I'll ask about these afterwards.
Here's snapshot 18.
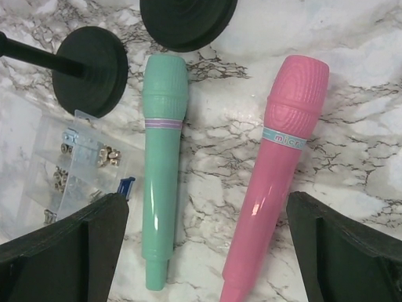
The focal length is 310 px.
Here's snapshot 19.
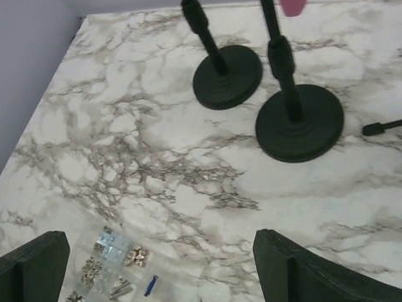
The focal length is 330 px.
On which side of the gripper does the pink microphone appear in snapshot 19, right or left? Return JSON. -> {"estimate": "right"}
